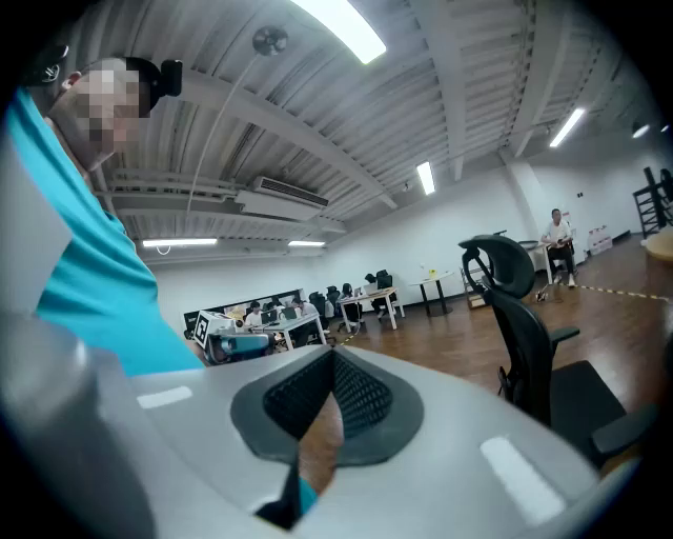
Q1. Find the depth of the spot at (205, 335).
A1. 10.3 in.

Q2. Along the viewing direction, how far away is the spot at (204, 322)?
A2. 10.9 in.

Q3. Does the spot at (233, 358) sit beyond the 4 in mark from the camera?
A3. Yes.

Q4. Tell me how far it is between the spot at (204, 322) and the spot at (205, 335).
A4. 1.2 in.

